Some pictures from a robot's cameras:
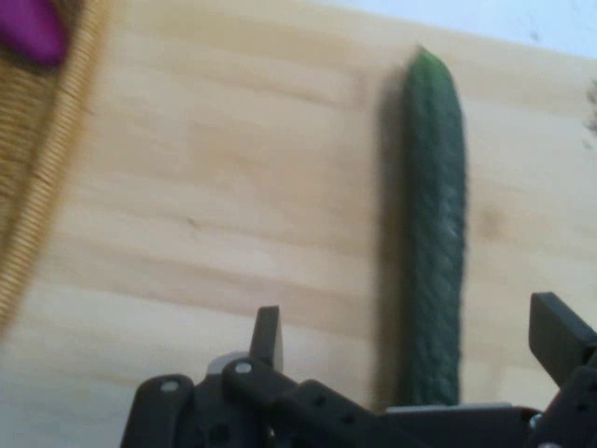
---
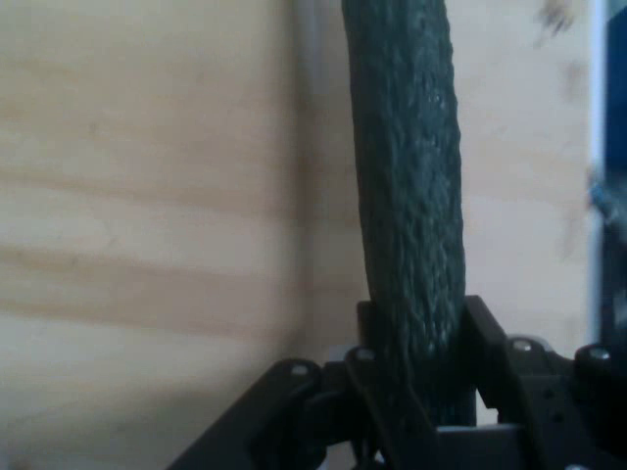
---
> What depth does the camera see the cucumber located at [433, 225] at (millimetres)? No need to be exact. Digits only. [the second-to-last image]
306
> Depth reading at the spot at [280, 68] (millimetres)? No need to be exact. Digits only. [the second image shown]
233
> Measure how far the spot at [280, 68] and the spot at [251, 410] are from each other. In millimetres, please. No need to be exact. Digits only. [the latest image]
153
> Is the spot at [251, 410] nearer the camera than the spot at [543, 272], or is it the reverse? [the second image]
spot at [251, 410]
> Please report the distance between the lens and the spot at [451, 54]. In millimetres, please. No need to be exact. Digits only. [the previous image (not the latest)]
363
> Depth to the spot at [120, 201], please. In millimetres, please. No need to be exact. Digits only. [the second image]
217
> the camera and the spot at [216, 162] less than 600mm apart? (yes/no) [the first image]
yes
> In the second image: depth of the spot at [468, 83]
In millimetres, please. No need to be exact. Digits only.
249
